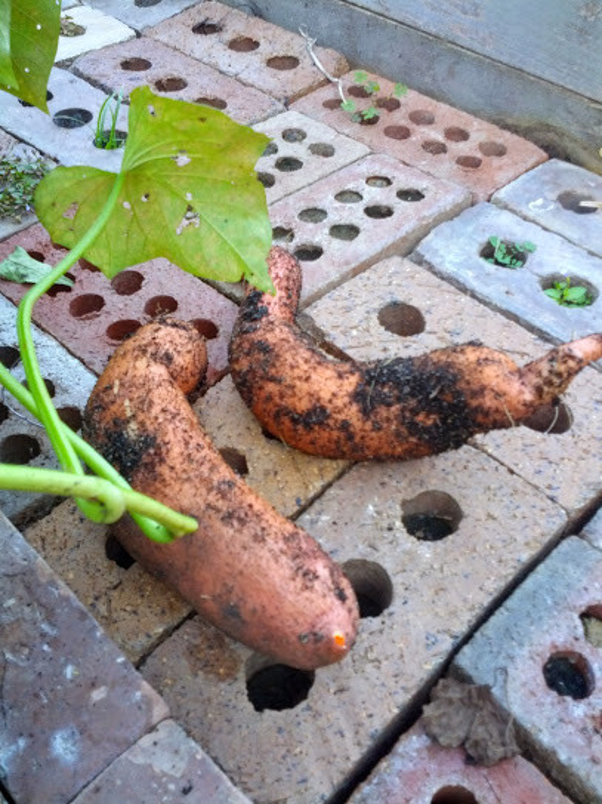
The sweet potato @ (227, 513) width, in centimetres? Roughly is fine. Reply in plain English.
The sweet potato @ (227, 513) has a width of 6 cm.
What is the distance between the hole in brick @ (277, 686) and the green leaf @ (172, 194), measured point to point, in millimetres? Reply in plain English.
The estimated distance from the green leaf @ (172, 194) to the hole in brick @ (277, 686) is 256 mm.
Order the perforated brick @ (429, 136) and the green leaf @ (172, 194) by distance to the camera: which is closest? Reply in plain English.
Between the perforated brick @ (429, 136) and the green leaf @ (172, 194), the one closer to the camera is the green leaf.
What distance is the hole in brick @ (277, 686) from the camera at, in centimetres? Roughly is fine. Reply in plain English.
The distance between the lens and the hole in brick @ (277, 686) is 64 cm.
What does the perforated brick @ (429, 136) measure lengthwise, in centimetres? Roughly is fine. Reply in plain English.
Tip to tip, the perforated brick @ (429, 136) measures about 18 cm.
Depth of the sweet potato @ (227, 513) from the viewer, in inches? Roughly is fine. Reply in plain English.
The sweet potato @ (227, 513) lies at roughly 22 in from the camera.
